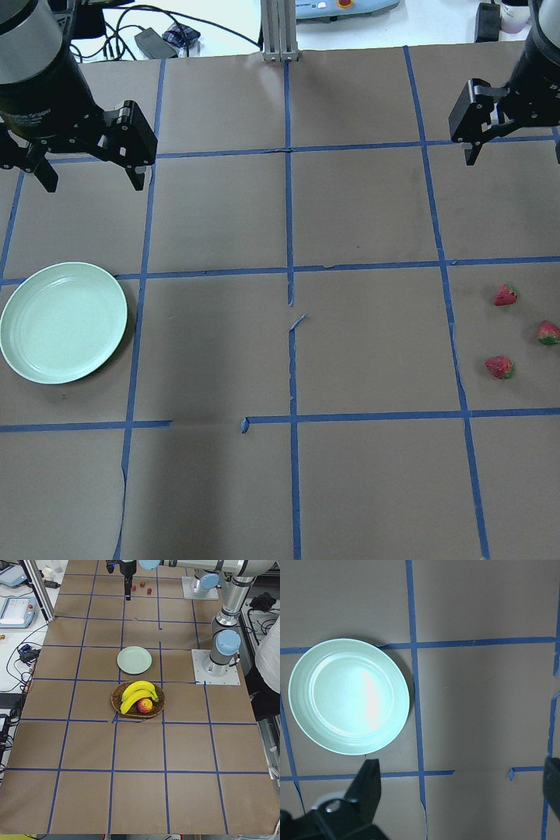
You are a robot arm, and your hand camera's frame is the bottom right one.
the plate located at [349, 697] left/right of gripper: Left.
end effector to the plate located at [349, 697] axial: 12 in.
